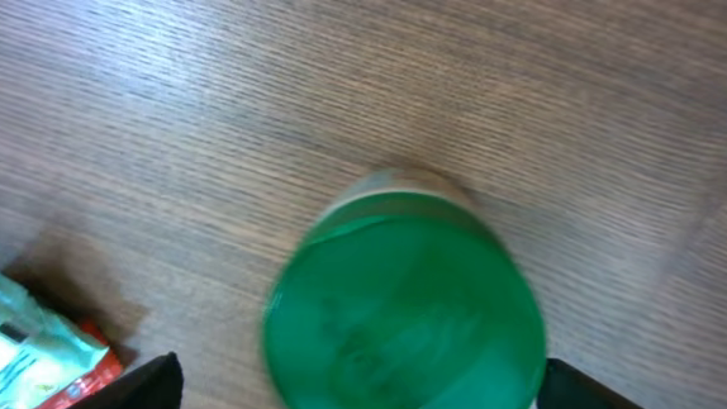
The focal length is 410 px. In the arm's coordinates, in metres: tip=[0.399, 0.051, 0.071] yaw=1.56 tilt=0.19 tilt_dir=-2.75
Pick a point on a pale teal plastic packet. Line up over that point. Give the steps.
Pale teal plastic packet: at (27, 352)
Spot straight below the gripper: (375, 258)
Offset right in the image: about -0.146 m
Offset up in the image: about -0.038 m
Image right, in the arm's axes = (cos(yaw), sin(yaw)) = (cos(1.56), sin(1.56)) = (0.011, 1.000)
Image up, in the arm's axes = (-sin(yaw), cos(yaw)) = (-1.000, 0.011)
Move = offset right * image right + offset up * image up = -0.146 * (0.011, 1.000) + (-0.038) * (-1.000, 0.011) = (0.036, -0.146) m
New position = tip + move = (0.399, 0.051) + (0.036, -0.146) = (0.435, -0.095) m
Distance to move = sqrt(0.036^2 + (-0.146)^2) = 0.150 m
Lined up before the move (within 0.02 m)? 0.150 >= 0.02, so no
